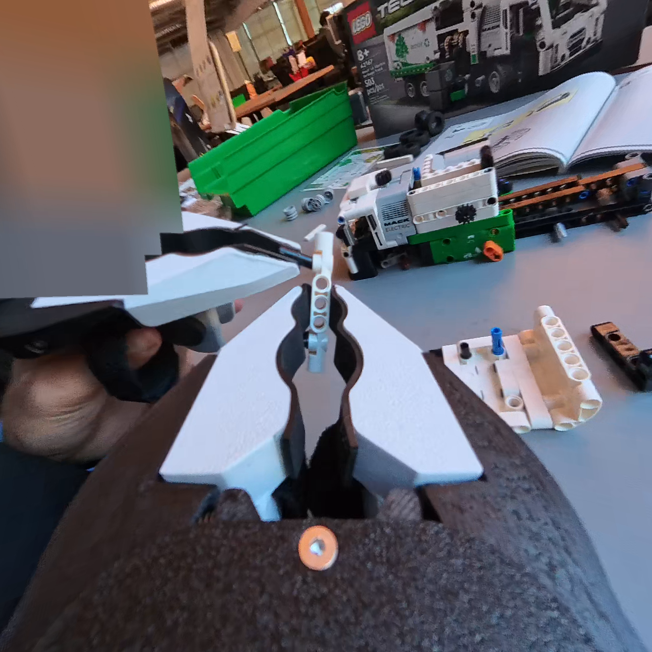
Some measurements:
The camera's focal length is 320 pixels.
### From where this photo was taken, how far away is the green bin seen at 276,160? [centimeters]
54.9 centimeters.

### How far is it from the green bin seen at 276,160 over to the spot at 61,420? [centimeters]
Looks like 51.1 centimeters.

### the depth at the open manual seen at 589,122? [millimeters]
It's 307 millimeters away.

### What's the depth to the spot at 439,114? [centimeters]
That's 47.5 centimeters.

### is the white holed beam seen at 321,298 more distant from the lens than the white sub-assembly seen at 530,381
No.

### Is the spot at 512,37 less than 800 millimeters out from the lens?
Yes.

